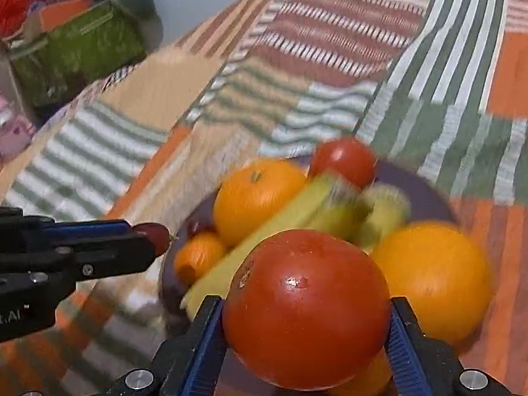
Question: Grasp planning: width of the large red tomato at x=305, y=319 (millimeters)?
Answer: 47

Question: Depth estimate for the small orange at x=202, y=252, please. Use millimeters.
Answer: 220

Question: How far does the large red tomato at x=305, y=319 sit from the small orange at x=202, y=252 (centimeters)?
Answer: 13.7

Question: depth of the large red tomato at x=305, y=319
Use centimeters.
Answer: 9.6

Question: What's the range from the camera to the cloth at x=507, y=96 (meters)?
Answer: 0.325

